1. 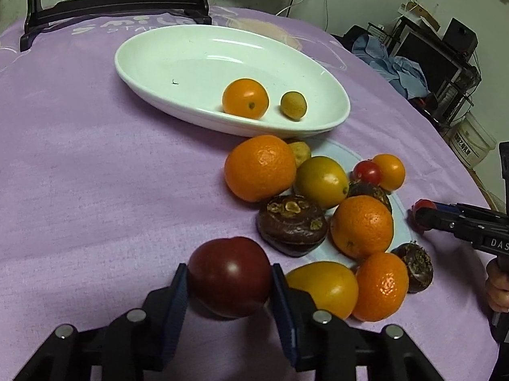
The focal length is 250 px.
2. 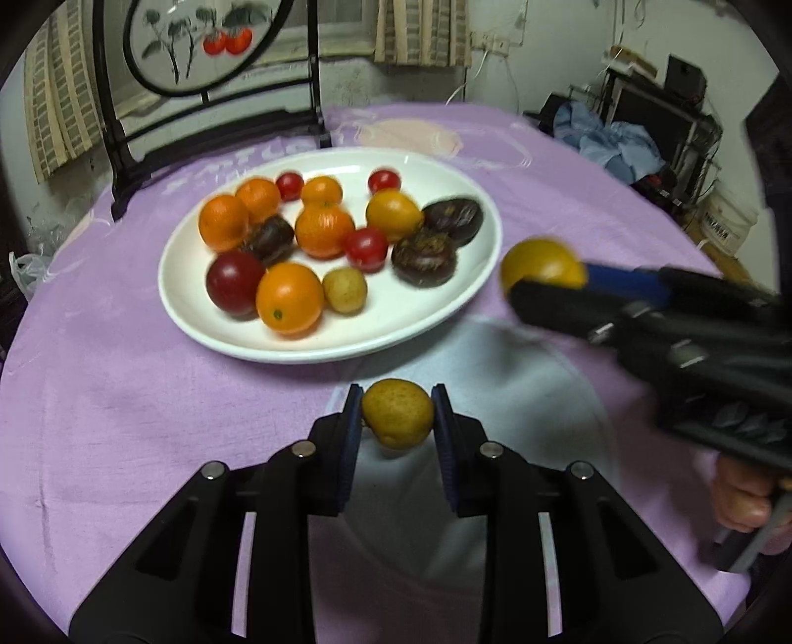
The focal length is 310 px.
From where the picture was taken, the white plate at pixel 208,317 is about 163 mm away.
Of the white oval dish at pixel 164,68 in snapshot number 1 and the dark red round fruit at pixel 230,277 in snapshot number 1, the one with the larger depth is the white oval dish.
